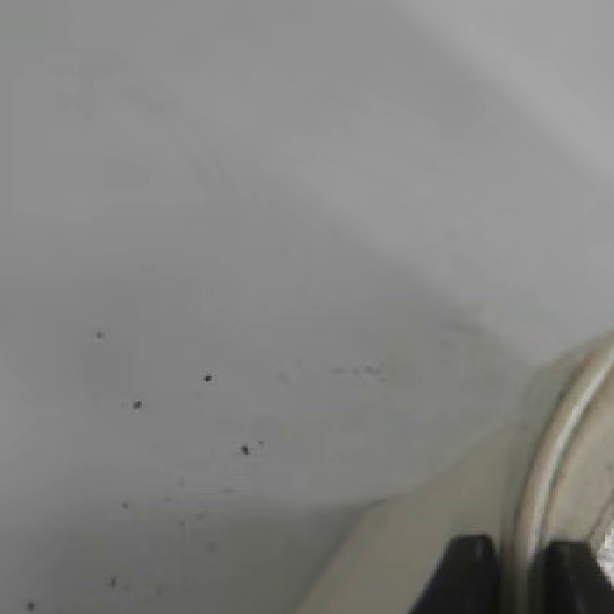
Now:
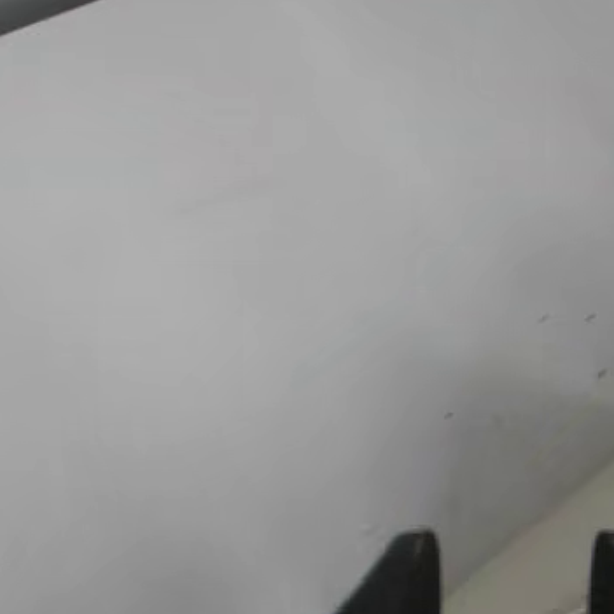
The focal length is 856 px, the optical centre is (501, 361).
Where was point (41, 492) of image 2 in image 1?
out of view
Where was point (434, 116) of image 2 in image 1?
out of view
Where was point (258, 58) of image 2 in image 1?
out of view
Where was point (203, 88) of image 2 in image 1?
out of view
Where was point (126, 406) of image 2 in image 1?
out of view
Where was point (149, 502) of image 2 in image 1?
out of view
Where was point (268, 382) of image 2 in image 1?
out of view
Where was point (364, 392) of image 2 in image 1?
out of view
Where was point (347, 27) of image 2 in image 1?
out of view
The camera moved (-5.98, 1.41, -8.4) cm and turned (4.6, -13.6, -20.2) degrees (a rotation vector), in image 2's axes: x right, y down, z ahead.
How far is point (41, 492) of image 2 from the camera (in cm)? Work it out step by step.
Match in image 1: out of view, so can't triangulate
Depth ≈ 30.1 cm
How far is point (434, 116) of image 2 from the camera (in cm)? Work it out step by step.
Match in image 1: out of view, so can't triangulate
Depth ≈ 34.3 cm
